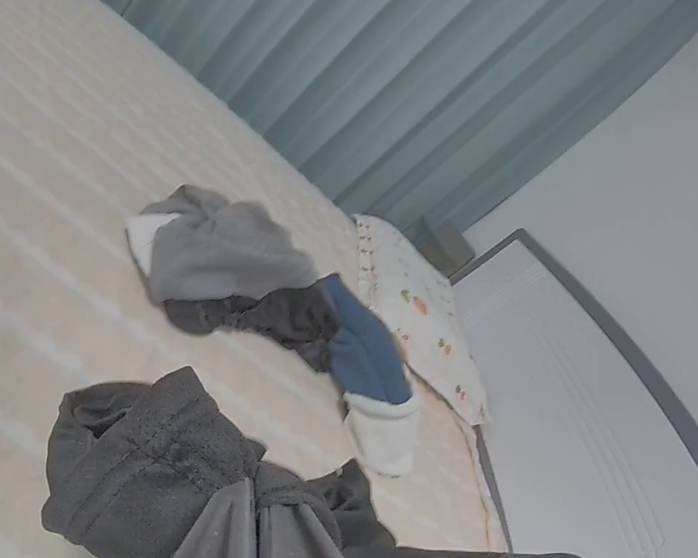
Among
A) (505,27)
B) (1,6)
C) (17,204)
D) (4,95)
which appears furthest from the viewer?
(505,27)

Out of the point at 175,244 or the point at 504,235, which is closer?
the point at 175,244

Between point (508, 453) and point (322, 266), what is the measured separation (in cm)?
60.9

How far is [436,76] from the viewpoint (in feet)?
4.703

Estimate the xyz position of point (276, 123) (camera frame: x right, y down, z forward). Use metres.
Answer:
(-0.274, -0.635, 1.478)

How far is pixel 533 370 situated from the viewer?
37.86 inches

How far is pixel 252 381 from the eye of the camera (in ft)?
1.398

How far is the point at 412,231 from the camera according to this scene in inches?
71.31

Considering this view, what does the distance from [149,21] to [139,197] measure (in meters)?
1.278

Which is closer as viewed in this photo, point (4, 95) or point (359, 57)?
point (4, 95)

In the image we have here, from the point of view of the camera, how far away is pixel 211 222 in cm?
41.5

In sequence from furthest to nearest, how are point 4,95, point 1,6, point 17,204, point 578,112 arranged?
point 578,112, point 1,6, point 4,95, point 17,204

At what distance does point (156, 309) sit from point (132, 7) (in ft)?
4.984

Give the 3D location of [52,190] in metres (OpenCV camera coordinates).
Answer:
(-0.321, -0.105, 0.334)

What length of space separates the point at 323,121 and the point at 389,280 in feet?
2.856

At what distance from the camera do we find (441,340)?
89.4 centimetres

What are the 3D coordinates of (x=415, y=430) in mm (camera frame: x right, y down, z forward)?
(98, 208, 517)

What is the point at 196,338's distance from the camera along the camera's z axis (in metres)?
0.393

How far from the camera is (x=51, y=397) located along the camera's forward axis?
0.219 m

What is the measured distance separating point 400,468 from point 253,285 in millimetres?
335

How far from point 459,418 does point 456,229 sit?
3.387ft

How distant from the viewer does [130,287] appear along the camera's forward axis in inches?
13.96

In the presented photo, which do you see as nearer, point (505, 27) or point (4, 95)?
point (4, 95)
